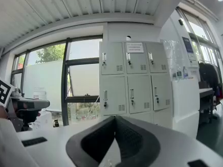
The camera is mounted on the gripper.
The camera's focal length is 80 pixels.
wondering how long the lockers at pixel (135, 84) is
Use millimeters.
I'd say 442 millimeters.
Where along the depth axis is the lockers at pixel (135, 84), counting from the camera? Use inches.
About 34.0 inches from the camera.
